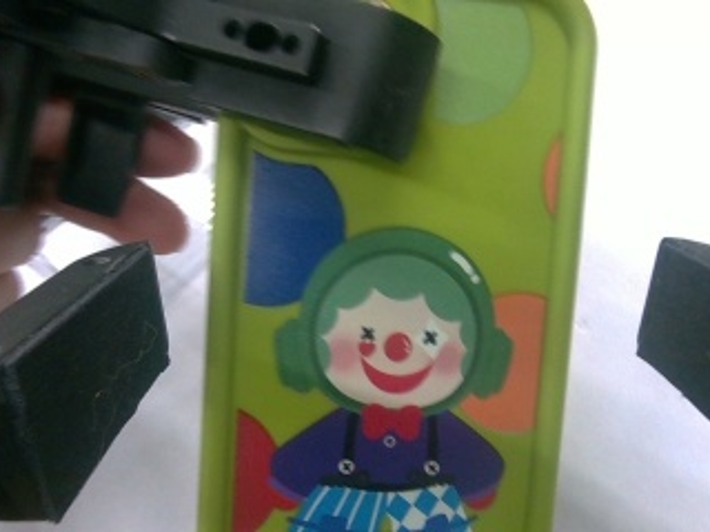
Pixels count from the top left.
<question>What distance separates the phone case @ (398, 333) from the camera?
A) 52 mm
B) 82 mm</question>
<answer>B)</answer>
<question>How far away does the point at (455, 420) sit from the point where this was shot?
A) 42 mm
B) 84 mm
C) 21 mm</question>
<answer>B)</answer>
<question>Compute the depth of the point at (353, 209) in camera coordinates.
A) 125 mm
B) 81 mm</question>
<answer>B)</answer>
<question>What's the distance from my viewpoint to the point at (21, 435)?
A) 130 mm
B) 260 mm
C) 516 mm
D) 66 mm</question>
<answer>D)</answer>
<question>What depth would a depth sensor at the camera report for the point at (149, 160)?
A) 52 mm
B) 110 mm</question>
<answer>B)</answer>
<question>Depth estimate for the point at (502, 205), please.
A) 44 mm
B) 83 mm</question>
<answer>B)</answer>
